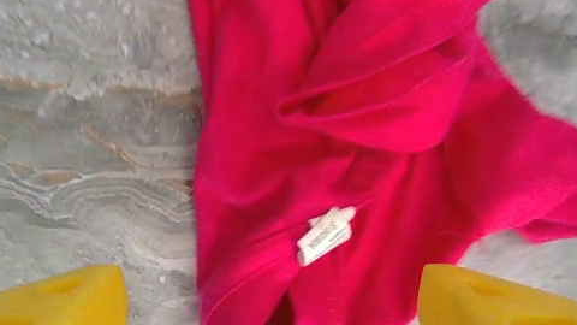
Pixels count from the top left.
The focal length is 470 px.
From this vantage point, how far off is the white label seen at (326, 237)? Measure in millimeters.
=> 184 millimeters
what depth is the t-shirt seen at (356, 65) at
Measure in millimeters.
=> 199 millimeters
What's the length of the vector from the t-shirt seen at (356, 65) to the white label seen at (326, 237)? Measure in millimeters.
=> 72 millimeters
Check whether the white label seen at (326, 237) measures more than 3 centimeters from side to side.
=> no
